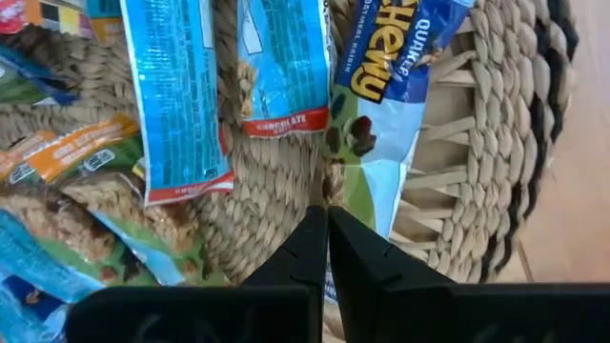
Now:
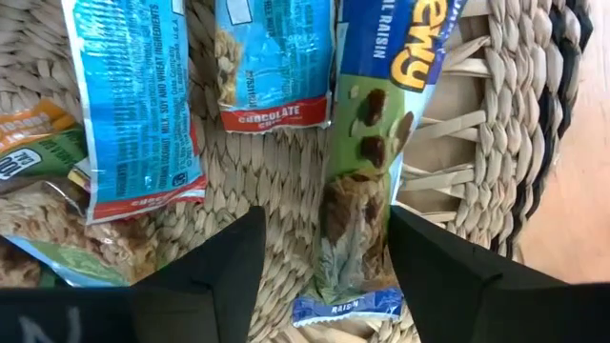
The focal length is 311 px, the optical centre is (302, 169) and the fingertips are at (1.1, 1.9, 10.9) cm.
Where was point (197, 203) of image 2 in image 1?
[227, 193]
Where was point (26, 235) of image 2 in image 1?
[105, 212]
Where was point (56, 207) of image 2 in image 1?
[124, 192]
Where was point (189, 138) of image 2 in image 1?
[217, 142]
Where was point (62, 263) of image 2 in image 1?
[128, 234]
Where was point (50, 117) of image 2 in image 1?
[122, 125]
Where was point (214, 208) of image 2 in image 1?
[241, 198]
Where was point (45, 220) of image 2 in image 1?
[117, 202]
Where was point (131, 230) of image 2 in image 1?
[176, 212]
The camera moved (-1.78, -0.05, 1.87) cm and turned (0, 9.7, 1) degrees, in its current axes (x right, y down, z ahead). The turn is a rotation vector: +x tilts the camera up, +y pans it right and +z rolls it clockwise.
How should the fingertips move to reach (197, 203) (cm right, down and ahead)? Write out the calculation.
Match in image 1: (227, 193)
Lens distortion: small
With the camera's turn undone = (227, 193) rotated by (0, -9.7, -1) degrees = (169, 196)
Shift in x = 169 - 197 = -28 px
Pixels from centre = 169 - 302 = -133 px
Depth = (focal length * move right - pixels from centre * move ahead) / shift = (311 * (-1.78) - (-133) * 1.87) / (-28) = (-553.58 - (-248.71)) / (-28) = -304.87 / (-28) = 10.9 cm
Right of the camera = (x - centre x) * depth / focal length = (197 - 302) * 10.9 / 311 = -3.7 cm
Down from the camera = (y - centre y) * depth / focal length = (203 - 169) * 10.9 / 311 = 1.2 cm
Offset = (right, down, depth) - fingertips = (-3.7, 1.2, 10.9) - (1.1, 1.9, 10.9) = (-4.8, -0.7, 0.0) cm
Between the fingers? maybe
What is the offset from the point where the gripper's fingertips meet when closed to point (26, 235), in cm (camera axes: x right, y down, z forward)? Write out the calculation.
Match in image 1: (105, 212)
Lens distortion: small
With the camera's turn undone = (105, 212) rotated by (0, -9.7, -1) degrees = (22, 222)
Shift in y = 222 - 235 = -13 px
Pixels from centre = 222 - 169 = 53 px
Depth = (focal length * move down - pixels from centre * move ahead) / shift = (311 * (-0.05) - 53 * 1.87) / (-13) = (-15.55 - 99.11) / (-13) = -114.66 / (-13) = 8.8 cm
Right of the camera = (x - centre x) * depth / focal length = (26 - 302) * 8.8 / 311 = -7.8 cm
Down from the camera = (y - centre y) * depth / focal length = (235 - 169) * 8.8 / 311 = 1.9 cm
Offset = (right, down, depth) - fingertips = (-7.8, 1.9, 8.8) - (1.1, 1.9, 10.9) = (-8.9, 0.0, -2.1) cm
Between the fingers? no
